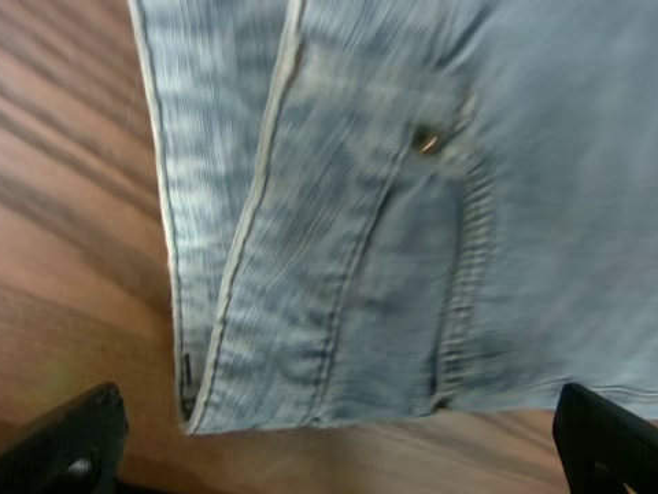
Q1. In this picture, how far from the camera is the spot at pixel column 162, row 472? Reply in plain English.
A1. The distance from the camera to the spot at pixel column 162, row 472 comes out to 0.202 metres.

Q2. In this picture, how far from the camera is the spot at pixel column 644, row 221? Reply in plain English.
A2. The distance from the camera to the spot at pixel column 644, row 221 comes out to 0.169 metres.

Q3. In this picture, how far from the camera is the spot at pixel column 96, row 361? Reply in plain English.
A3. The distance from the camera to the spot at pixel column 96, row 361 comes out to 0.163 metres.

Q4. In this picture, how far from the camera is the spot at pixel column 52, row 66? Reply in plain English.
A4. The distance from the camera to the spot at pixel column 52, row 66 comes out to 0.112 metres.

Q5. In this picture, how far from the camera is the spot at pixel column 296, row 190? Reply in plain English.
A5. The distance from the camera to the spot at pixel column 296, row 190 comes out to 0.139 metres.

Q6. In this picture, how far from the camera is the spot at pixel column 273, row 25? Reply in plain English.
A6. The distance from the camera to the spot at pixel column 273, row 25 comes out to 0.114 metres.

